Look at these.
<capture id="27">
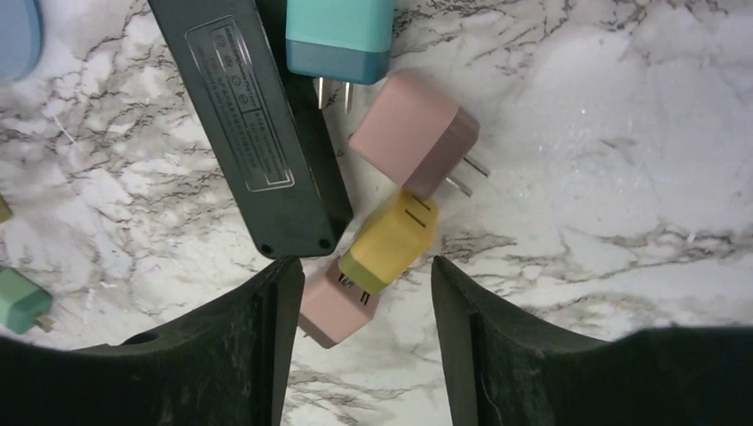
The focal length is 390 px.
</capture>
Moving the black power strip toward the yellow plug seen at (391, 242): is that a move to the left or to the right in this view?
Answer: Right
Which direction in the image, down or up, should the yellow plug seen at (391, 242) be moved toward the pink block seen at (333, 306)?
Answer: Down
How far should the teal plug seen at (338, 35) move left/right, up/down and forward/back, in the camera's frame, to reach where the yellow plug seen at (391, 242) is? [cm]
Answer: Right 2.2 centimetres, down 8.4 centimetres, forward 2.5 centimetres
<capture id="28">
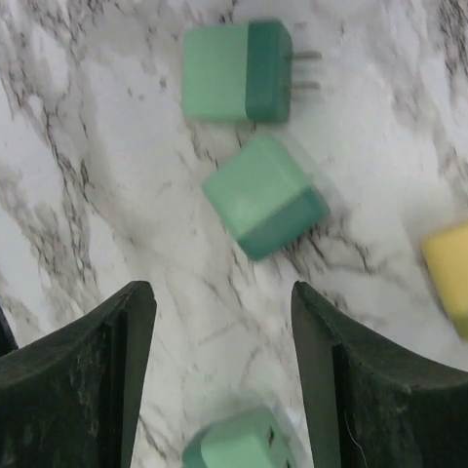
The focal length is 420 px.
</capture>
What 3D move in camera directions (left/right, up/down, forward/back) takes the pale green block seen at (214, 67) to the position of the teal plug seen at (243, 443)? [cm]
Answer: Right 1.3 centimetres, down 17.3 centimetres, forward 1.4 centimetres
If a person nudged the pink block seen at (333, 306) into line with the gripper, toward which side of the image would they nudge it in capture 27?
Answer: Right
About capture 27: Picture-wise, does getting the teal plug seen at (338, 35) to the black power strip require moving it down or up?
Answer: Down
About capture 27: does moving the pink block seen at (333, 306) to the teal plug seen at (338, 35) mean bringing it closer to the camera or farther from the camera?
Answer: Closer
